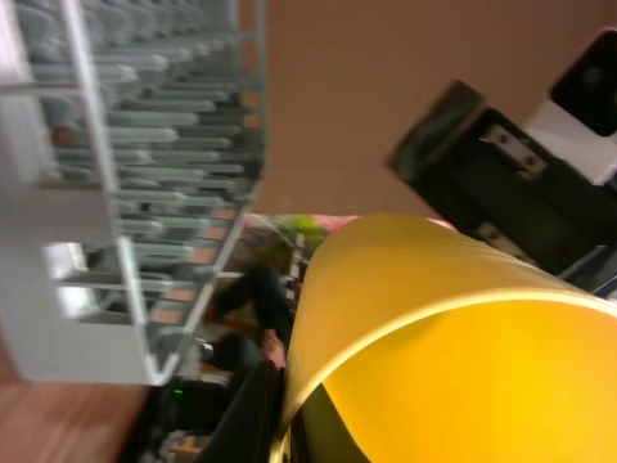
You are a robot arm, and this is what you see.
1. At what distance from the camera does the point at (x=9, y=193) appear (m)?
0.219
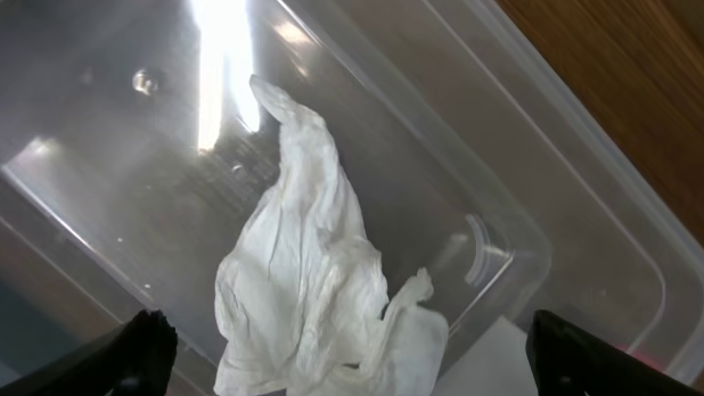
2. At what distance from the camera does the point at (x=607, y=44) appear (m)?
0.219
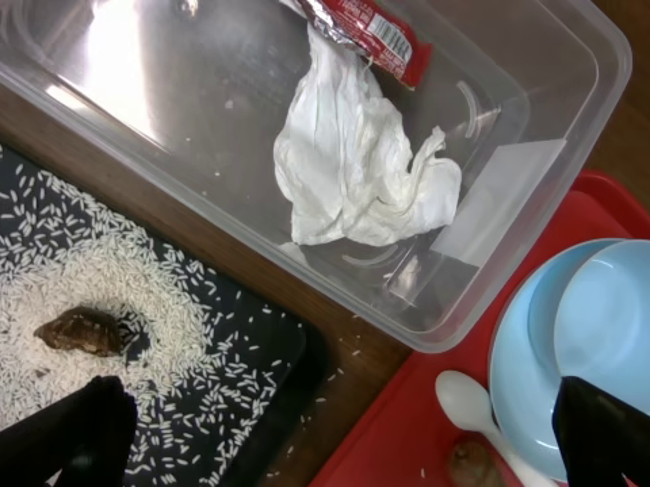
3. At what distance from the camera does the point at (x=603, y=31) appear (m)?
0.204
